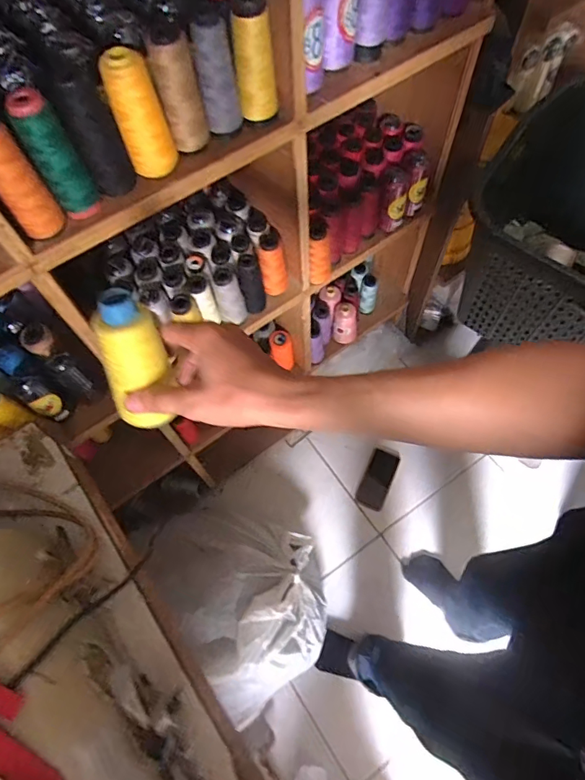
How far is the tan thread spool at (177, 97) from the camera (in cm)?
45.8
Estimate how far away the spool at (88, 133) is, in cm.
43.9
